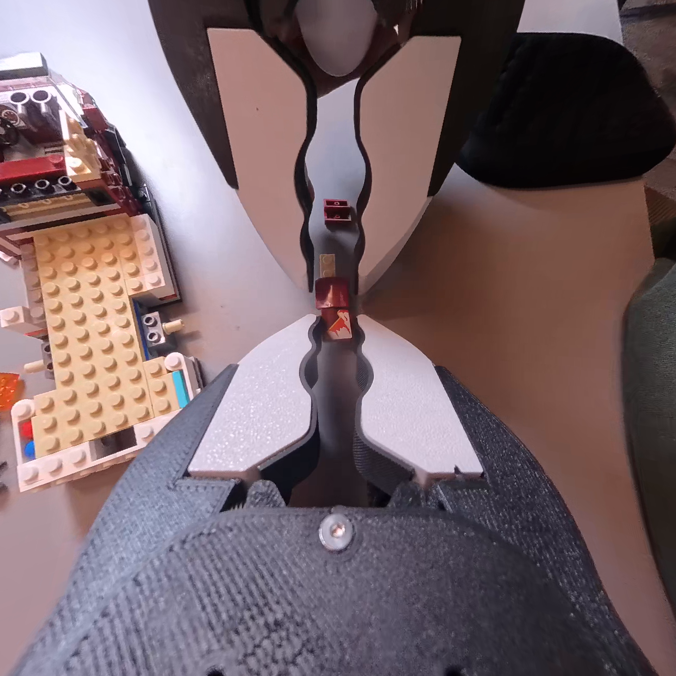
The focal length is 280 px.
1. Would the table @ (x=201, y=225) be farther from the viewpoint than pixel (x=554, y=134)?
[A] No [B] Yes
A
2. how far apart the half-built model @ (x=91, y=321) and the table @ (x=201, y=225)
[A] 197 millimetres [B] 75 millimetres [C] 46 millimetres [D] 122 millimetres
B
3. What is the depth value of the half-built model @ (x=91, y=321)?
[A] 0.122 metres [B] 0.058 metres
A
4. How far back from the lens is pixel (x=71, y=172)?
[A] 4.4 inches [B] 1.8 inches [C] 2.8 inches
A
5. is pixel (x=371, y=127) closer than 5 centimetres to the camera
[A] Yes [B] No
B
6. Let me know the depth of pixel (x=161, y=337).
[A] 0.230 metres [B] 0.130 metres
B
